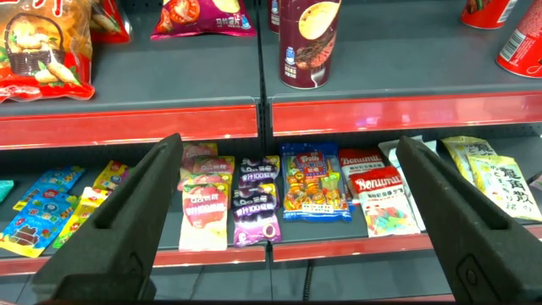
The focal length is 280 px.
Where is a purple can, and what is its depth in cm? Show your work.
Pixel: (307, 30)
Opposite edges: (280, 43), (334, 44)
Apparent size = √((334 - 280)² + (44 - 43)²) = 54 px
Actual size ≈ 6.3 cm
Depth = focal length · actual size / apparent size = 280 · 6.3 / 54 = 32.7 cm
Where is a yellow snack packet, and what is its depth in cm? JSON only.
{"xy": [500, 180], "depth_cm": 73.1}
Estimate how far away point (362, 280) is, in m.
0.696
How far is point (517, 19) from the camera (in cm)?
47.3
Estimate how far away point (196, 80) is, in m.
0.366
